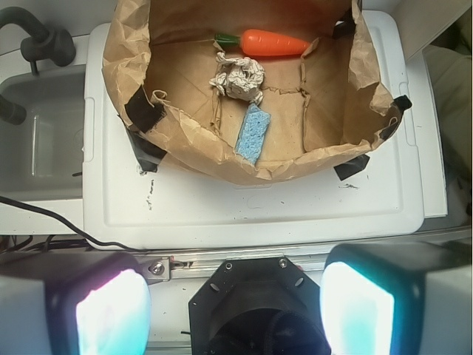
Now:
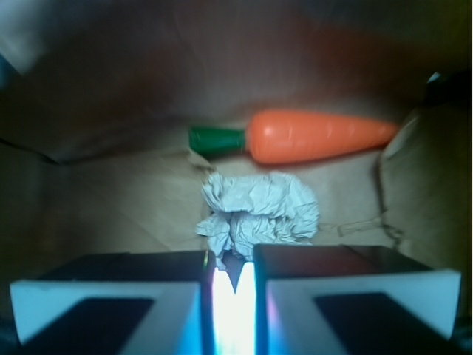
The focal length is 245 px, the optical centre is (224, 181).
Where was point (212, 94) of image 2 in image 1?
[227, 18]
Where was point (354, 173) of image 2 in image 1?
[291, 67]
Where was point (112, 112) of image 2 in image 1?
[180, 19]
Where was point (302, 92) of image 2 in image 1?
[271, 23]
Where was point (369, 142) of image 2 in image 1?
[298, 50]
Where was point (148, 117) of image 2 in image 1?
[195, 26]
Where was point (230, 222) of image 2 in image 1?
[228, 72]
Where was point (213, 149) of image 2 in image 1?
[225, 42]
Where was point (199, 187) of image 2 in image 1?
[215, 62]
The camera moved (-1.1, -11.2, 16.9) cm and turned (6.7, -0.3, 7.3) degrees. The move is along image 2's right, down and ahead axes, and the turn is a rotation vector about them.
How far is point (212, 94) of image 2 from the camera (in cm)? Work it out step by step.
Match in image 1: (227, 18)
Lens distortion: too large to triangulate
Depth by eye ≈ 14.1 cm
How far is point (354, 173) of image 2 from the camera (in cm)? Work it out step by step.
Match in image 1: (291, 67)
Lens distortion: small
With the camera's turn undone = (291, 67) rotated by (-6.7, 0.3, -7.3) degrees = (277, 93)
Disparity in y = 93 − 173 = -80 px
Pixels from centre = 93 − 181 = -88 px
Depth = (focal length × move down − pixels from centre × move ahead) ÷ disparity = (245 × (-11.2) − (-88) × 16.9) ÷ (-80) = (-2744 − (-1487.2)) ÷ (-80) = -1256.8 ÷ (-80) = 15.7 cm
